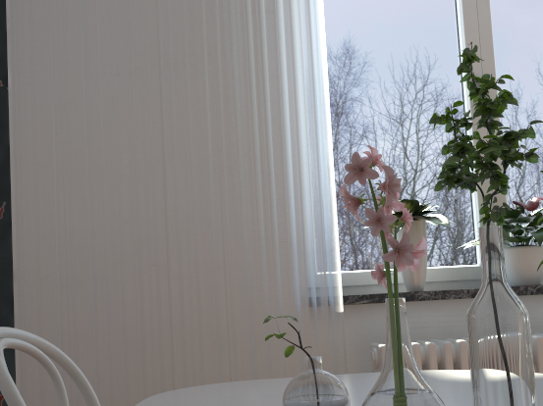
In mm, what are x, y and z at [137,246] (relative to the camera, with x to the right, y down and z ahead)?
(-425, 139, 2755)

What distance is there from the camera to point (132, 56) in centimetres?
281

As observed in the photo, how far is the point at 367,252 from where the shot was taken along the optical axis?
3181 millimetres

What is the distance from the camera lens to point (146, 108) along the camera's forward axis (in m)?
2.81

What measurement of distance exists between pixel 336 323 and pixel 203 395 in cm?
125

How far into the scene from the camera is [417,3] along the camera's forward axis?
332cm

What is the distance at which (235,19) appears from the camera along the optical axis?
113 inches

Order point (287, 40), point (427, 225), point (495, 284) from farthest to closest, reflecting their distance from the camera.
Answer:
point (427, 225) > point (287, 40) > point (495, 284)

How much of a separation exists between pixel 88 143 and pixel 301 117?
699 mm

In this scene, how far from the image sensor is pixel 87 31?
2780 mm

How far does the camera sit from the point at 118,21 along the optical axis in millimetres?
2796

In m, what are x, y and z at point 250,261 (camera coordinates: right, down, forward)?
(-0.07, 0.19, 2.78)

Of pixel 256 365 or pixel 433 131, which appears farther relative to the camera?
pixel 433 131

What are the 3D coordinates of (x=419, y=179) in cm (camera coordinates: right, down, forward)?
(55, -8, 324)

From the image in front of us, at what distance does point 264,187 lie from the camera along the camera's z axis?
2.81 metres

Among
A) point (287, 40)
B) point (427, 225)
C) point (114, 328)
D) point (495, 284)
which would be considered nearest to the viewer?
point (495, 284)

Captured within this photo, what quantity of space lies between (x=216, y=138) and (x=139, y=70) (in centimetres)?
33

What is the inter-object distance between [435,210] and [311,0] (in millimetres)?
901

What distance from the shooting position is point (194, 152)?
279 centimetres

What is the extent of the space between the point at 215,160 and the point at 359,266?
0.73 meters

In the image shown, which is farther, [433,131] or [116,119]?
[433,131]

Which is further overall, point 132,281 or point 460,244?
point 460,244

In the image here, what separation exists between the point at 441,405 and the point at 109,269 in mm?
1855
